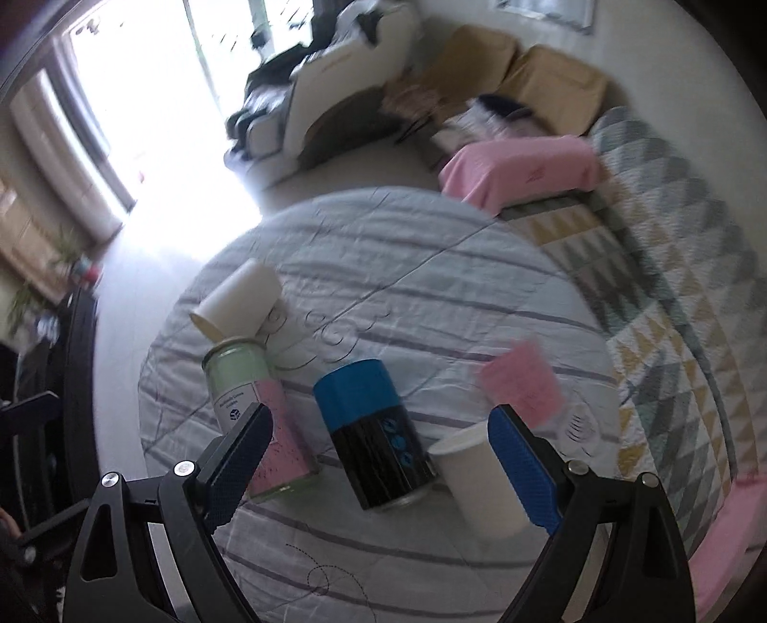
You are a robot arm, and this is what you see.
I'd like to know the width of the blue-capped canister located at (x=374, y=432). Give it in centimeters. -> 6.1 centimeters
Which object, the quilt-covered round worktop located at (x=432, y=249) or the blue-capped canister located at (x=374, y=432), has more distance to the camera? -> the quilt-covered round worktop
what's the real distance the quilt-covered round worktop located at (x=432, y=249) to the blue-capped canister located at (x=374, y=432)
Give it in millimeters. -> 230 millimeters
